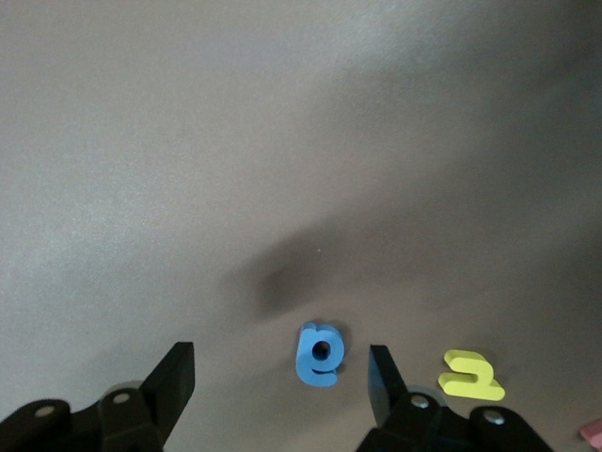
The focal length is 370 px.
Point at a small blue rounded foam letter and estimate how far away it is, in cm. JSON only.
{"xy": [321, 352], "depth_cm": 19.5}
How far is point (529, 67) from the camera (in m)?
0.167
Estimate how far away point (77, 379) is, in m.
0.199
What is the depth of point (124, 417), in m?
0.098
